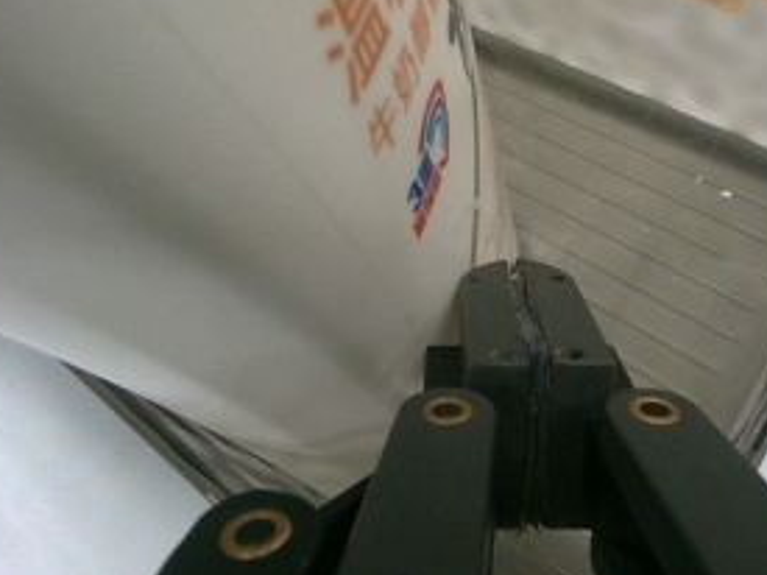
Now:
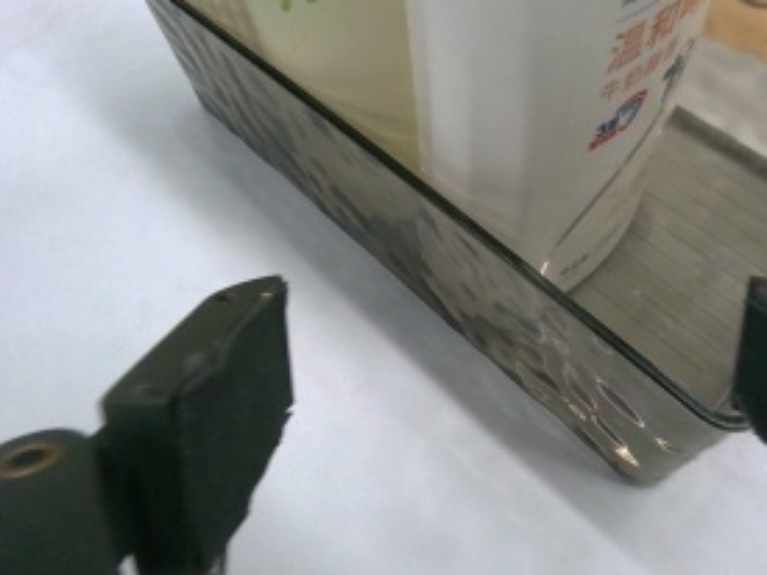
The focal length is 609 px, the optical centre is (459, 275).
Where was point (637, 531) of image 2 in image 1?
out of view
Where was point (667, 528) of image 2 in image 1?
out of view
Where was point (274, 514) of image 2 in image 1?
out of view
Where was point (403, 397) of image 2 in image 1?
out of view
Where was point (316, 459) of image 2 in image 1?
out of view
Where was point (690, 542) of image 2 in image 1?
out of view
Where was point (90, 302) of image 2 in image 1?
out of view
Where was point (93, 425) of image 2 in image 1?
out of view
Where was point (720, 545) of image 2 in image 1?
out of view
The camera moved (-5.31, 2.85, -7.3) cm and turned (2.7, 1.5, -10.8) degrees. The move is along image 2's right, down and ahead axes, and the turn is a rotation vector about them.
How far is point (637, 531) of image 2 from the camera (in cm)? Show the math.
Same point in image 1: out of view, so can't triangulate
Estimated depth ~ 18.8 cm
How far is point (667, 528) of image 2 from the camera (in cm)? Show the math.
Same point in image 1: out of view, so can't triangulate
Estimated depth ~ 18.9 cm
